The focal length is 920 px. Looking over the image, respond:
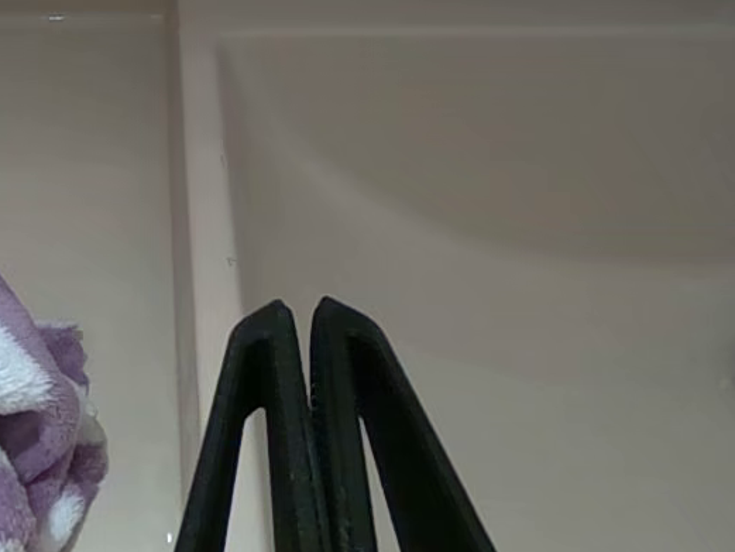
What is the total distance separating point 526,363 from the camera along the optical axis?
44.7cm

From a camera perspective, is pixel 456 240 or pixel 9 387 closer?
pixel 9 387

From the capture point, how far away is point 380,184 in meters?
0.466

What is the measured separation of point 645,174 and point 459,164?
0.097 metres

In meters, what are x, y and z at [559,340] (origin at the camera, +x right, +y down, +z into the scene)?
(0.090, 0.033, 0.465)

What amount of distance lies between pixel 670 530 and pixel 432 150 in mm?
203

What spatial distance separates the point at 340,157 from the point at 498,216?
0.090 m

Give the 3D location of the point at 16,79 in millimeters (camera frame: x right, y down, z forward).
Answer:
(-181, -102, 462)

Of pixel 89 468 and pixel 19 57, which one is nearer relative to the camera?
pixel 89 468

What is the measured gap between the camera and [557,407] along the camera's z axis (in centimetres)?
43.1

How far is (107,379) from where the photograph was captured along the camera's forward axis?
1.074 ft

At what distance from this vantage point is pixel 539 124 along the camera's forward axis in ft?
1.547

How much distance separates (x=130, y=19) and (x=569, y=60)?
236mm

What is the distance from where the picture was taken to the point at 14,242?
1.227 ft

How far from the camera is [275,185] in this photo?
43.3 centimetres

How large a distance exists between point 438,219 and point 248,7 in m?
0.139

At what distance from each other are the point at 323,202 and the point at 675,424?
192 millimetres

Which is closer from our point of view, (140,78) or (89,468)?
(89,468)

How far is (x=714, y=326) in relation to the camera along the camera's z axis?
495mm

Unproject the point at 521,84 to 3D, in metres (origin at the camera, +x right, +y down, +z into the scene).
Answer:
(0.069, -0.089, 0.459)

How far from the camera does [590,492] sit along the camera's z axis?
1.298 feet
